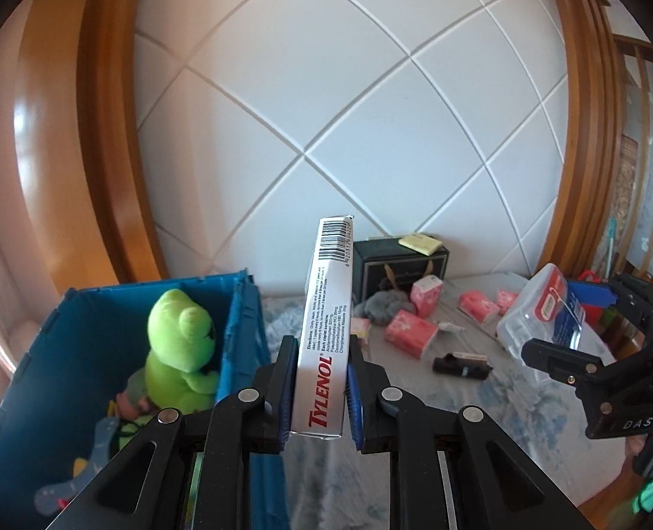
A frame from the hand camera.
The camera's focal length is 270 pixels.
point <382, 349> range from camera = 66.4 cm
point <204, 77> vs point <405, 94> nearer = point <204, 77>
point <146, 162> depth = 58.0 cm
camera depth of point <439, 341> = 67.8 cm
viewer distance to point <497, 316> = 74.0 cm
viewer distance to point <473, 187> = 78.9 cm
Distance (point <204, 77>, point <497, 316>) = 110.5 cm
